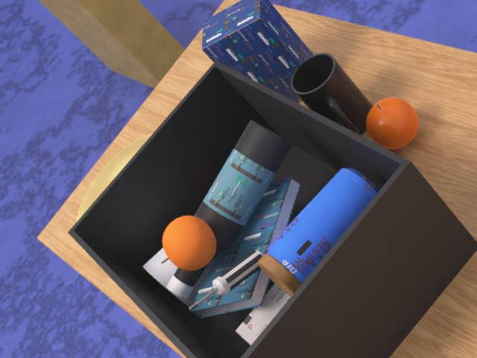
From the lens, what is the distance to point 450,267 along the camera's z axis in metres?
1.067

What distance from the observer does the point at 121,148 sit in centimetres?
162.7

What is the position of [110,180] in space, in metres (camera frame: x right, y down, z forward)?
(-0.207, 0.003, 1.565)

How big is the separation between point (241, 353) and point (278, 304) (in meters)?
0.120

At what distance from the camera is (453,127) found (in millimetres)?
1207

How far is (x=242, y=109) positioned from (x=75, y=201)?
0.420m

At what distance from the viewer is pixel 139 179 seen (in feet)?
4.215

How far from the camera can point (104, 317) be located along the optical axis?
2.520m

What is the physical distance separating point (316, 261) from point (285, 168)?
0.308 meters

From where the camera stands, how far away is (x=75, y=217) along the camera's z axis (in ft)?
5.213

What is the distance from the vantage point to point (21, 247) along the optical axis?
9.657 feet

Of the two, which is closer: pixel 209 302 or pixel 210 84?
pixel 209 302

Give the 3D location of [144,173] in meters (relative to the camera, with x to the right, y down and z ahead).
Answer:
(-0.125, -0.007, 1.286)

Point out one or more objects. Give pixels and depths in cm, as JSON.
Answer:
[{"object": "mug", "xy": [332, 93], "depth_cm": 124.4}, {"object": "jar", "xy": [317, 230], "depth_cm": 106.1}]

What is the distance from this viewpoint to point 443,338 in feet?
3.413

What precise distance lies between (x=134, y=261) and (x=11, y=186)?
1.958 metres

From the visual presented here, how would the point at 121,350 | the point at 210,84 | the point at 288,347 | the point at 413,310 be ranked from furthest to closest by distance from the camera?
1. the point at 121,350
2. the point at 210,84
3. the point at 413,310
4. the point at 288,347

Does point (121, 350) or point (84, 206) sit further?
point (121, 350)
